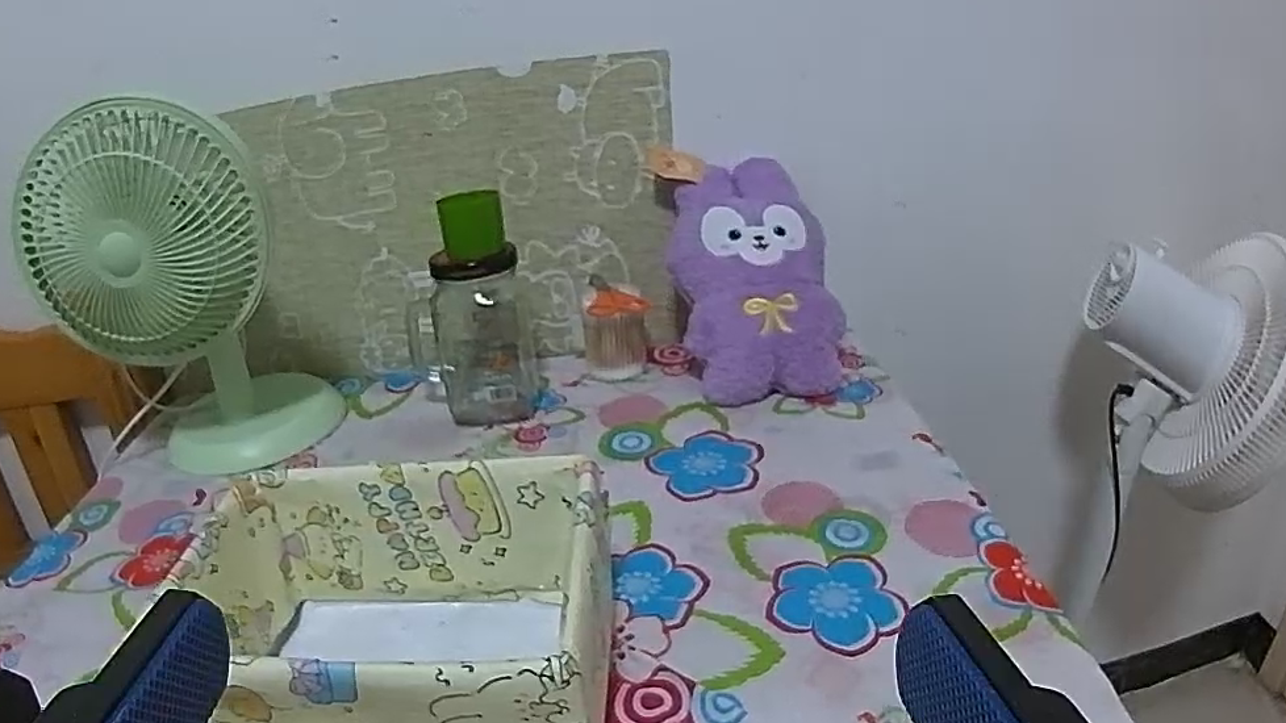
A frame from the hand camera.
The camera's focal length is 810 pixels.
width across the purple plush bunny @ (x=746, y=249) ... 12.0 centimetres
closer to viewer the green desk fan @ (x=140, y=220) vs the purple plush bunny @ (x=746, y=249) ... the green desk fan
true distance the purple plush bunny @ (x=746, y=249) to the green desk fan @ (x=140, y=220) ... 47.4 centimetres
